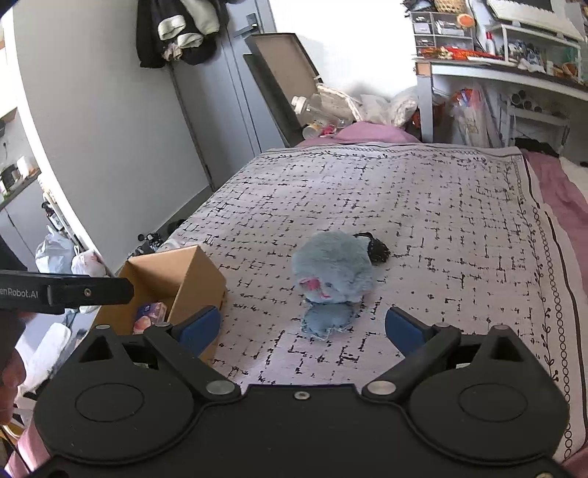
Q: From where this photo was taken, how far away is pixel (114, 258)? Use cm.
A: roughly 124.7 cm
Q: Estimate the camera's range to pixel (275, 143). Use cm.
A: roughly 143.5 cm
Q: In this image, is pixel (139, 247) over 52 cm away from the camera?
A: yes
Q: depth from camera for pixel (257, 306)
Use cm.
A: roughly 37.1 cm
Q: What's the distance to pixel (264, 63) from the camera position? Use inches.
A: roughly 32.0 in
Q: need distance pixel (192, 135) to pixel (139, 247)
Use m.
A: roughly 0.816 m
